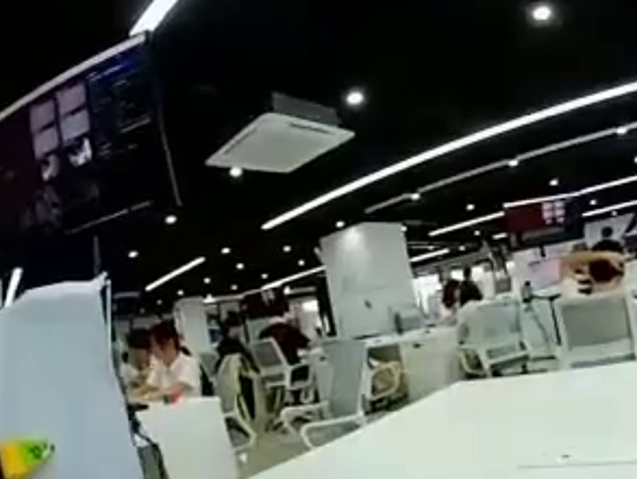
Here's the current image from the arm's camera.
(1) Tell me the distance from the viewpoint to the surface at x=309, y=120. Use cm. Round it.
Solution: Approximately 356 centimetres.
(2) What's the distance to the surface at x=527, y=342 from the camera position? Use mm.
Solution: I'd say 3537 millimetres.
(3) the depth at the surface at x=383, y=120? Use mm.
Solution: About 4366 millimetres from the camera.
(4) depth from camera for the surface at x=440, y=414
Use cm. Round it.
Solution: Looks like 92 centimetres.
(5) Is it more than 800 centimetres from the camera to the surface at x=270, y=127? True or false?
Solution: False
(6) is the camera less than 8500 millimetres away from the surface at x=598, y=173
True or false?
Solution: True
